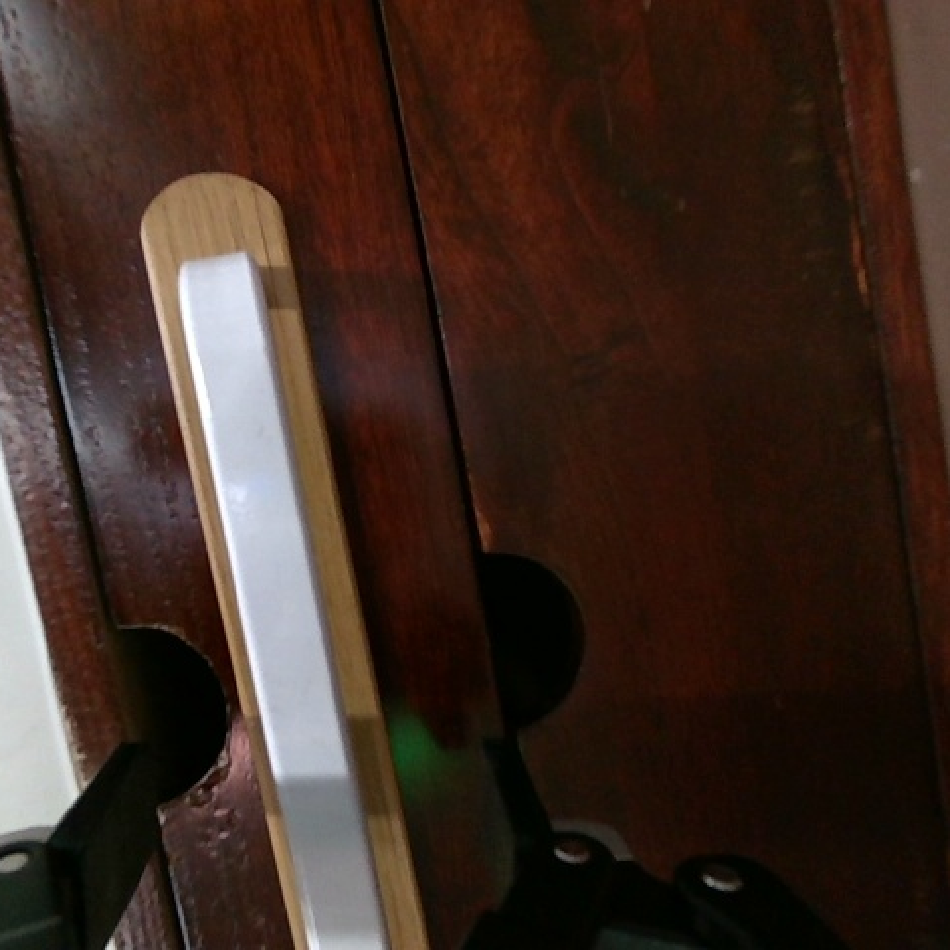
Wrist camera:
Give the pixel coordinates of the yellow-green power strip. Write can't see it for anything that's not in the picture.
can't see it
Give the pixel coordinates of any strip. Write can't see it for anything that's not in the picture.
(222, 218)
